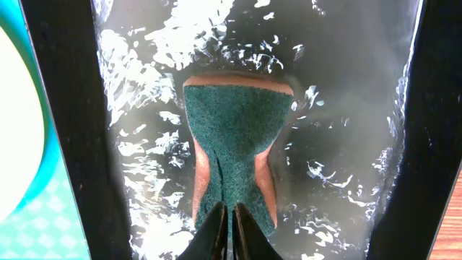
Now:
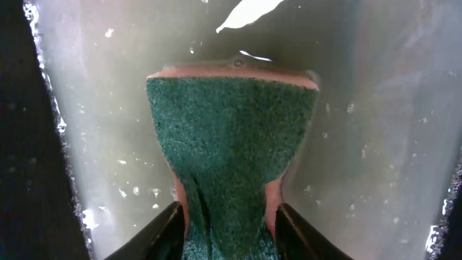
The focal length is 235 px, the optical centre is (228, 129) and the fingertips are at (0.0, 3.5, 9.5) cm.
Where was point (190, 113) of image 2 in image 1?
[211, 108]
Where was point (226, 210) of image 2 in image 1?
[233, 170]
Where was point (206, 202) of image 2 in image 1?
[221, 165]
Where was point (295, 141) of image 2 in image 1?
[277, 127]
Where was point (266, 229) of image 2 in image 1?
[256, 185]
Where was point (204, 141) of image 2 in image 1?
[220, 126]
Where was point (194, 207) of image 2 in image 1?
[213, 169]
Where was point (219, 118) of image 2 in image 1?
[230, 111]
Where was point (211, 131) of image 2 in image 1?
[225, 120]
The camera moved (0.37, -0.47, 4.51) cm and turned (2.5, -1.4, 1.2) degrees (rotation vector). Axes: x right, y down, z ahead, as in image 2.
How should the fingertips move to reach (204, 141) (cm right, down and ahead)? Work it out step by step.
In image 1: (220, 126)
Lens distortion: too large to triangulate
Depth by eye: about 7.9 cm
Right of the camera = (x - centre x) * depth / focal length = (204 - 228) * 7.9 / 235 = -0.8 cm
Down from the camera = (y - centre y) * depth / focal length = (141 - 129) * 7.9 / 235 = 0.4 cm
Offset = (right, down, depth) - fingertips = (-0.8, 0.4, 7.9) - (0.0, 3.5, 9.5) = (-0.8, -3.1, -1.6) cm
Is that point where the fingertips would close? no
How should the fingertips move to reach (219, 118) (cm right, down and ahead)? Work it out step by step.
In image 1: (230, 111)
Lens distortion: too large to triangulate
Depth by eye: about 7.6 cm
Right of the camera = (x - centre x) * depth / focal length = (219 - 228) * 7.6 / 235 = -0.3 cm
Down from the camera = (y - centre y) * depth / focal length = (118 - 129) * 7.6 / 235 = -0.4 cm
Offset = (right, down, depth) - fingertips = (-0.3, -0.4, 7.6) - (0.0, 3.5, 9.5) = (-0.3, -3.9, -1.9) cm
Is that point where the fingertips would close? no
